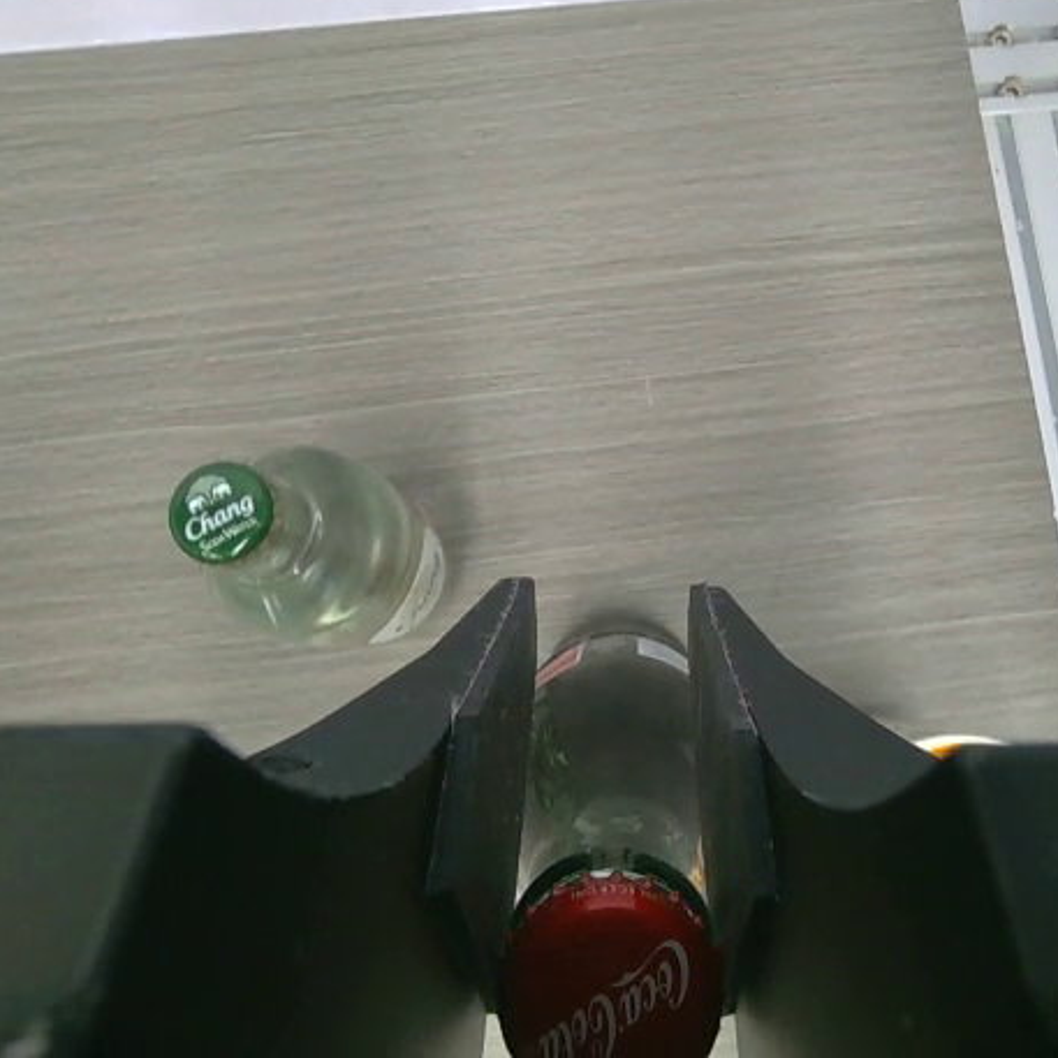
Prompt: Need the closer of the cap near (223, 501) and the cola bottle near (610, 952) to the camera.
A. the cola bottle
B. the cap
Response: A

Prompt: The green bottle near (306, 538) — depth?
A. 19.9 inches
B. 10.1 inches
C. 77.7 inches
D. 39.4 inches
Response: B

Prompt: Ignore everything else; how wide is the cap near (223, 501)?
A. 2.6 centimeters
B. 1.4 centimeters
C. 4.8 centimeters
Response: A

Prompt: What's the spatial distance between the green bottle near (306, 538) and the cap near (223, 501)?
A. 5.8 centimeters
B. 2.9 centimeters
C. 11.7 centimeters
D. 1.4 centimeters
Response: B

